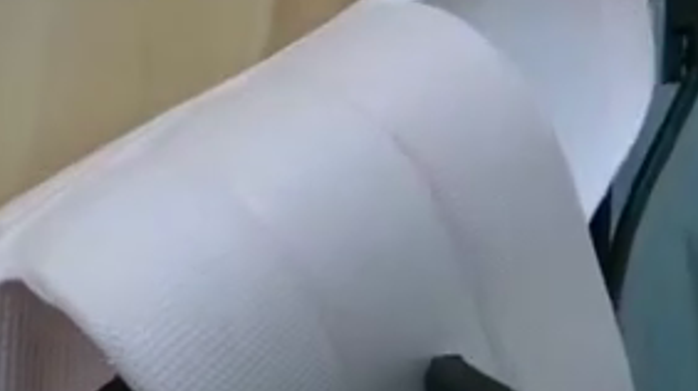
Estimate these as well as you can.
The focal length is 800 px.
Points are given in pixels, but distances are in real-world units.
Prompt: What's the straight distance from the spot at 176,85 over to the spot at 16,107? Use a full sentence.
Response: The spot at 176,85 and the spot at 16,107 sit about 3.7 cm from each other.

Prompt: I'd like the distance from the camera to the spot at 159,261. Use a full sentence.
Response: The image puts the spot at 159,261 at a depth of 8.8 cm.

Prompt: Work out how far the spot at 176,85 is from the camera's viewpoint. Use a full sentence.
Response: Seen from the camera, the spot at 176,85 lies at a depth of 17.2 cm.

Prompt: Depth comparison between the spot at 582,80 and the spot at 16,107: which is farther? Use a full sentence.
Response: As for the spot at 582,80 and the spot at 16,107, the farther away is the spot at 582,80.

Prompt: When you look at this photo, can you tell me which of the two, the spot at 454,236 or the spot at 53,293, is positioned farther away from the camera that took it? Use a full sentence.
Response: Of the spot at 454,236 and the spot at 53,293, the one sitting further away is the spot at 454,236.

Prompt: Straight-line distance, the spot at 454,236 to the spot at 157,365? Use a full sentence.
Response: distance from the spot at 454,236 to the spot at 157,365 is roughly 5.2 cm

